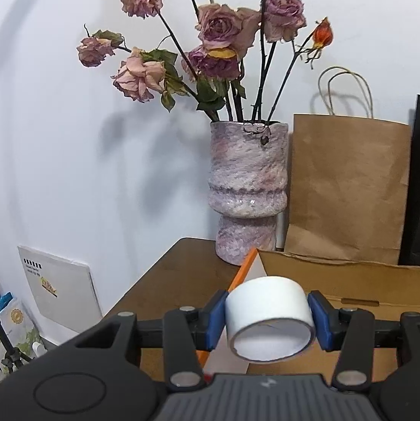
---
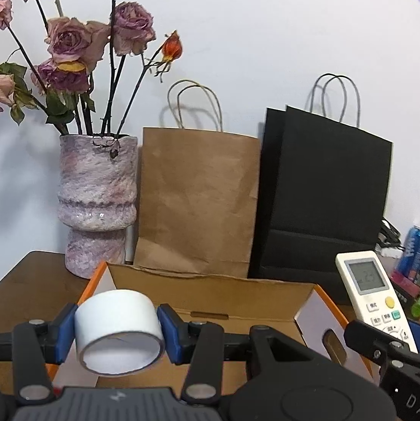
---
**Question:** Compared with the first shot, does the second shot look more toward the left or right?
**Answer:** right

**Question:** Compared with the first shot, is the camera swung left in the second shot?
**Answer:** no

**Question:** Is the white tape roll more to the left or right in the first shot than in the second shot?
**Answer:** right

